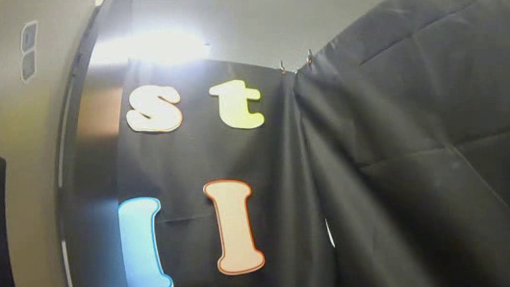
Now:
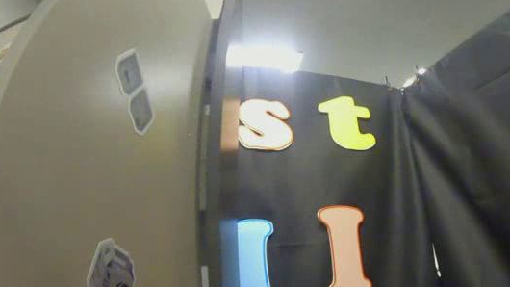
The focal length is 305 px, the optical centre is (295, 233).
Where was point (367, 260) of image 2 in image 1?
[257, 232]
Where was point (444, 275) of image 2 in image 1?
[337, 244]
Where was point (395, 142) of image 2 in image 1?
[286, 120]
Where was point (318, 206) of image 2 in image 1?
[205, 182]
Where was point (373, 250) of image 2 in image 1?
[264, 223]
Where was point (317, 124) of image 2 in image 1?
[206, 106]
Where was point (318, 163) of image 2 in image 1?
[207, 142]
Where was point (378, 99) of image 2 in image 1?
[271, 82]
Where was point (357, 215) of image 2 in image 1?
[244, 189]
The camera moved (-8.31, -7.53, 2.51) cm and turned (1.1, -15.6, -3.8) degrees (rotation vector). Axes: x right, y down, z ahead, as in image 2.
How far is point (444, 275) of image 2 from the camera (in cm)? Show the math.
In image 1: (337, 244)
Lens distortion: too large to triangulate
Depth by eye ≈ 92.4 cm
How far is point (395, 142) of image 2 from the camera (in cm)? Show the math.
In image 1: (286, 120)
Lens distortion: too large to triangulate
Depth by eye ≈ 108.5 cm
